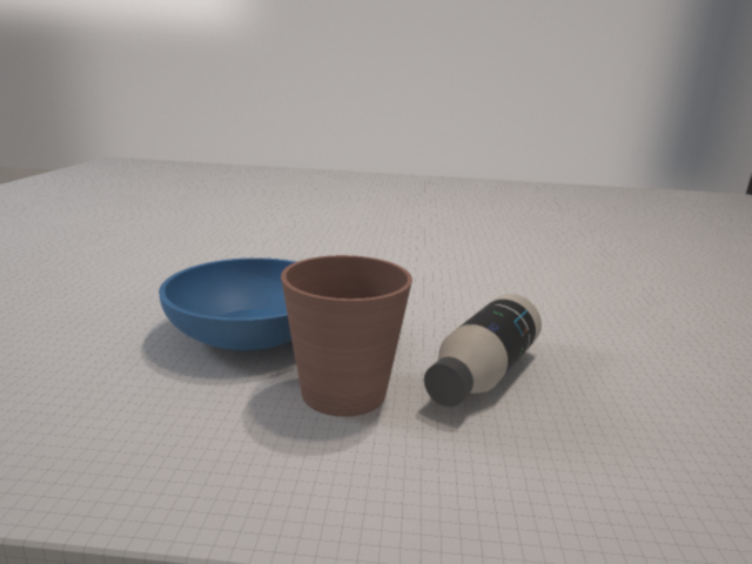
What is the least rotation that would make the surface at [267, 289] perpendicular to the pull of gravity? 45°
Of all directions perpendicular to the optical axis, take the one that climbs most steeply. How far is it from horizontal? 69°
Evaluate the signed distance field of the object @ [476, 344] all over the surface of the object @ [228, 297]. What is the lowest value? 0.096 m
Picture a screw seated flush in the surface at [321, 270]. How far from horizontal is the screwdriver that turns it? 9°
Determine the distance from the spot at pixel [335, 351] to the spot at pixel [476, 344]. 0.100 m
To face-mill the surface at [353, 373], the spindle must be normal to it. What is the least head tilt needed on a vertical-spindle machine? 82°
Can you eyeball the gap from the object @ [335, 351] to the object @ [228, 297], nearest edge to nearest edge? 0.013 m
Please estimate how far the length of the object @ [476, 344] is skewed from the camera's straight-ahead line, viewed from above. 32°
